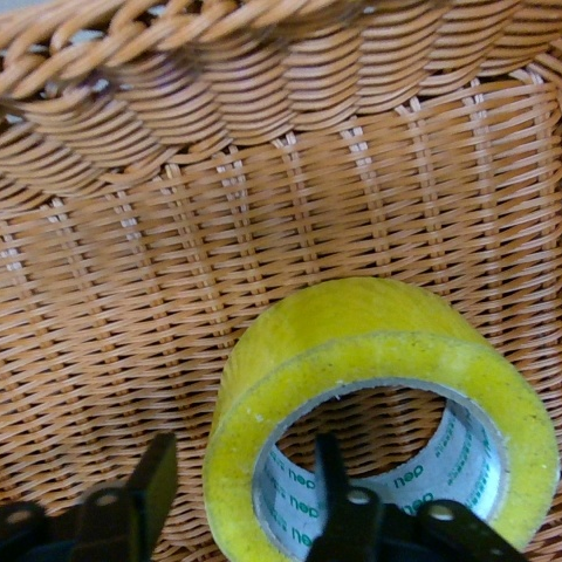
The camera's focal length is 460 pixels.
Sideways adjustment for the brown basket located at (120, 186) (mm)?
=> Left by 42 millimeters.
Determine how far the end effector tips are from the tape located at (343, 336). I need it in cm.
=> About 6.7 centimeters.
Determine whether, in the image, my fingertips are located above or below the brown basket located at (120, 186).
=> Below.
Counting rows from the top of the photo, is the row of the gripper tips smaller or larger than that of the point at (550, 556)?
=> Smaller.
